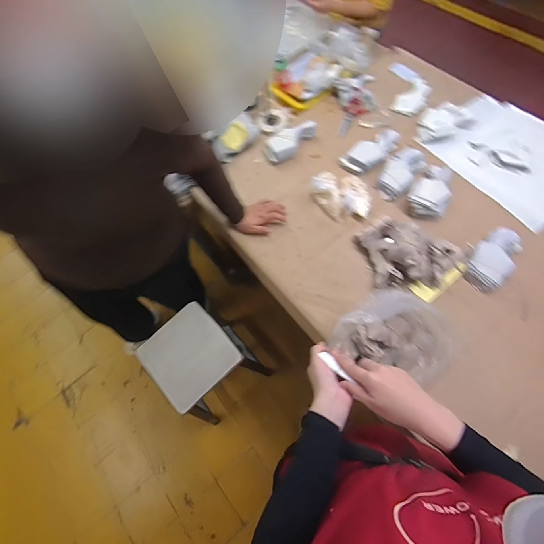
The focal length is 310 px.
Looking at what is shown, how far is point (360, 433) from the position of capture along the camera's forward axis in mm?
496

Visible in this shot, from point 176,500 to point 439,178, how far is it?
1512 mm

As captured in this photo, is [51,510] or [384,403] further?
[51,510]

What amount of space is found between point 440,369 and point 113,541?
1.38 m

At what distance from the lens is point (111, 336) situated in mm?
1578

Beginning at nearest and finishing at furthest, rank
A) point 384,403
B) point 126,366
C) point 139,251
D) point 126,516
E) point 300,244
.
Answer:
point 384,403 < point 139,251 < point 300,244 < point 126,516 < point 126,366

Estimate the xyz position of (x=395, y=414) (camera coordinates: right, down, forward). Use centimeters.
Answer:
(17.1, 19.8, 43.7)

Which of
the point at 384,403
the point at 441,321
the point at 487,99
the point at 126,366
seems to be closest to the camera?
the point at 384,403

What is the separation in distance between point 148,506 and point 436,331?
51.15 inches

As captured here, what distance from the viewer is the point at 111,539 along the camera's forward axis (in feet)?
3.99

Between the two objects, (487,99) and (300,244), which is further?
(487,99)

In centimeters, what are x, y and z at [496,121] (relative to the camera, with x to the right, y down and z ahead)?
(67.8, -45.4, 95.0)

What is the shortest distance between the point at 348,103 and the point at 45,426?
5.864ft

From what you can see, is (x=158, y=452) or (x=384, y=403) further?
(x=158, y=452)

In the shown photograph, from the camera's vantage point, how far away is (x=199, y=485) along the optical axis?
4.206 feet

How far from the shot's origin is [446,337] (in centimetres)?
72.8

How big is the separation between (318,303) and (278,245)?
7.97 inches

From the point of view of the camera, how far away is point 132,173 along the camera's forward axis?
2.484 feet

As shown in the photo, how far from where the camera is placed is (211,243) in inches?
61.55

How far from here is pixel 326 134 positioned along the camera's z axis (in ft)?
3.36

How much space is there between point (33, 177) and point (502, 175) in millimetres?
1188

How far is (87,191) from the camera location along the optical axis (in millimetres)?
696

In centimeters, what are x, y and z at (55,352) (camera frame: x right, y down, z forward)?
(-108.0, 39.9, 156.6)
